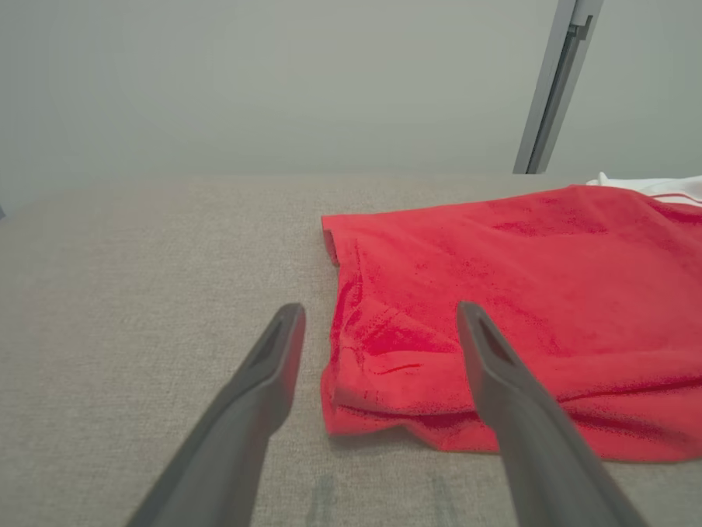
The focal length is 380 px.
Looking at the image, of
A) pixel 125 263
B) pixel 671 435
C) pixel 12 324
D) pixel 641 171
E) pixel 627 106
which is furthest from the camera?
pixel 641 171

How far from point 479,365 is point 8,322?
28.7 centimetres

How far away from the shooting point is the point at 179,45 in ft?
1.919

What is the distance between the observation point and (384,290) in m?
0.223

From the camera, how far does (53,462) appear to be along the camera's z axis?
17.0cm

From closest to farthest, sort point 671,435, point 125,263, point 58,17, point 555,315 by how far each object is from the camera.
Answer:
point 671,435, point 555,315, point 125,263, point 58,17

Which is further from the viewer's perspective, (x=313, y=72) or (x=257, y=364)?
(x=313, y=72)

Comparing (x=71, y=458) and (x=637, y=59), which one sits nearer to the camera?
(x=71, y=458)

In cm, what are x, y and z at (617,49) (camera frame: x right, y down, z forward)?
(43.5, -35.2, 59.4)

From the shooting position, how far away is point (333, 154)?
0.689m

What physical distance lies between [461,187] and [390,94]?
317mm

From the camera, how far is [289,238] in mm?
304

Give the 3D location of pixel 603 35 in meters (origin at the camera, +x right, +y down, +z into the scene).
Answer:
(0.402, -0.366, 0.584)

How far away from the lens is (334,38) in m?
0.585

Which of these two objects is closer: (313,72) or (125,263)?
(125,263)

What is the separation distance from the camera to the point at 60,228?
0.337 m

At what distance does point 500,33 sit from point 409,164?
0.801ft

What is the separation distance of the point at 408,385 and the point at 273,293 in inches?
4.77

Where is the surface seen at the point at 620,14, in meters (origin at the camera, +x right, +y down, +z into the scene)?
(0.419, -0.391, 0.565)

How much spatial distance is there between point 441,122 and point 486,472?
2.011 feet

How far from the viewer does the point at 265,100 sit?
0.634 meters

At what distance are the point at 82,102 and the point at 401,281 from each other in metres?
0.646

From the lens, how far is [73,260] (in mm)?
295
